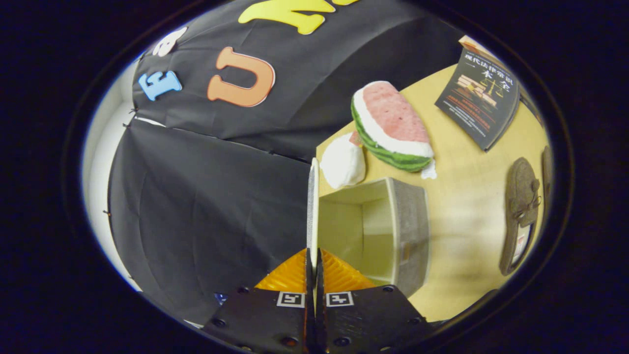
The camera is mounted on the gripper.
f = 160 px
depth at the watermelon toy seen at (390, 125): 28 cm.
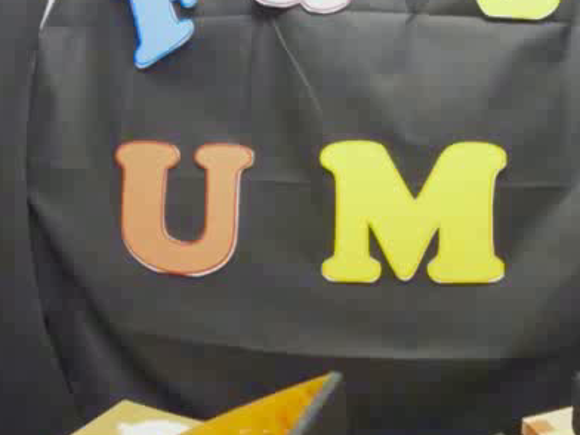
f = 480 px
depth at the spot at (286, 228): 95 cm.
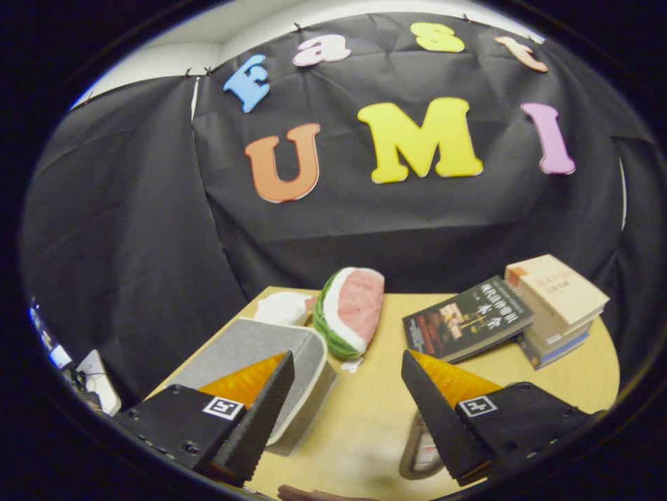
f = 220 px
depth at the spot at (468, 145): 51 cm.
